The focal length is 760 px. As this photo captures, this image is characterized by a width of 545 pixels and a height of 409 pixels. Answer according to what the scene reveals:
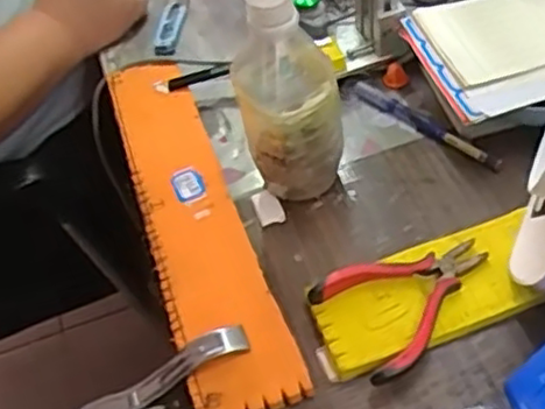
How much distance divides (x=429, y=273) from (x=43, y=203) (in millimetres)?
385

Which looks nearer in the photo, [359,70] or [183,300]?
[183,300]

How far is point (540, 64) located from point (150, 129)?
12.55 inches

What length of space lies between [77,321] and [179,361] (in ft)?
3.192

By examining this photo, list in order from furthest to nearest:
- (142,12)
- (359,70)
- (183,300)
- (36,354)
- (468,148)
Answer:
(36,354)
(142,12)
(359,70)
(468,148)
(183,300)

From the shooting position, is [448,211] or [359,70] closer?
[448,211]

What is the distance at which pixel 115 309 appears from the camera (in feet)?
4.634

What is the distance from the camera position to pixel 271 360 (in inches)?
18.75

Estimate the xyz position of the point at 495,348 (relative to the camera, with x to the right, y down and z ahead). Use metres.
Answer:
(0.139, 0.090, 0.472)

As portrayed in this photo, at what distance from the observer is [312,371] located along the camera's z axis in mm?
497

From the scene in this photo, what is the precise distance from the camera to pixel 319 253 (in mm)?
552

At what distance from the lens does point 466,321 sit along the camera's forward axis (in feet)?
1.565

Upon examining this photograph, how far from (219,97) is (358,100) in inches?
5.07

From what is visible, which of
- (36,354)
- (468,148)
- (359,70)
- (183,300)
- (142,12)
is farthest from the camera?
(36,354)

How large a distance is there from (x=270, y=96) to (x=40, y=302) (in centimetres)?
42.7

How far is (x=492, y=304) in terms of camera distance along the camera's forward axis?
48.1 cm

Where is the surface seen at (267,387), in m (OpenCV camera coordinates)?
(-0.003, 0.110, 0.466)

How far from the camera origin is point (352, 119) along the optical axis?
63.6cm

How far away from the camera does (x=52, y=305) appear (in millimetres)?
857

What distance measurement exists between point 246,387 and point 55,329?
3.336ft

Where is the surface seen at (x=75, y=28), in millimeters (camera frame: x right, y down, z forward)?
(-188, -168, 728)

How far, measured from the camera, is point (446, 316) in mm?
476
